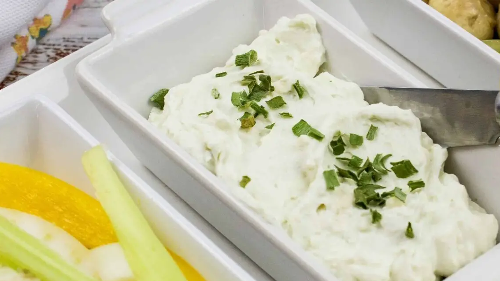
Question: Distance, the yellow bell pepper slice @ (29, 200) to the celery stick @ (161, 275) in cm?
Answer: 5.5 cm

